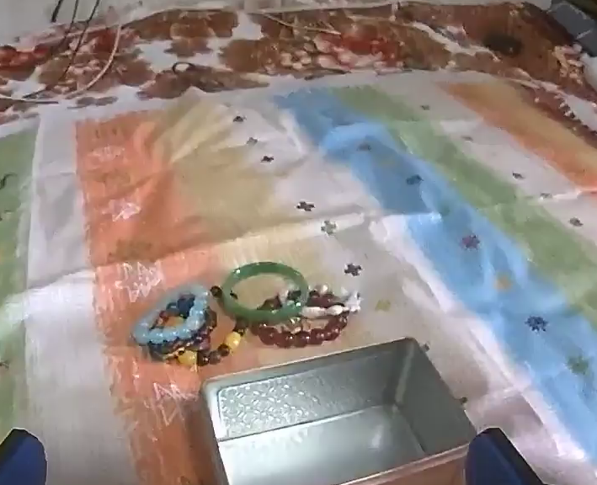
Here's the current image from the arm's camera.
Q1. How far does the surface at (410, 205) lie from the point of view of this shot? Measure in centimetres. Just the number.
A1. 56.0

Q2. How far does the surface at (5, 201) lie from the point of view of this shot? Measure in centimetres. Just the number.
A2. 53.6

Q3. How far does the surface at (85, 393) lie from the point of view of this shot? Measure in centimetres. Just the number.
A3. 33.5

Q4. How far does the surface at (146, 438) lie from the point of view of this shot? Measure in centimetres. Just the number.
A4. 31.2

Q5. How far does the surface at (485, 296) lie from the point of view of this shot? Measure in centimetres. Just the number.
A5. 46.0

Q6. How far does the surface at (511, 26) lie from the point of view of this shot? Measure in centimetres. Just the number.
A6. 113.3

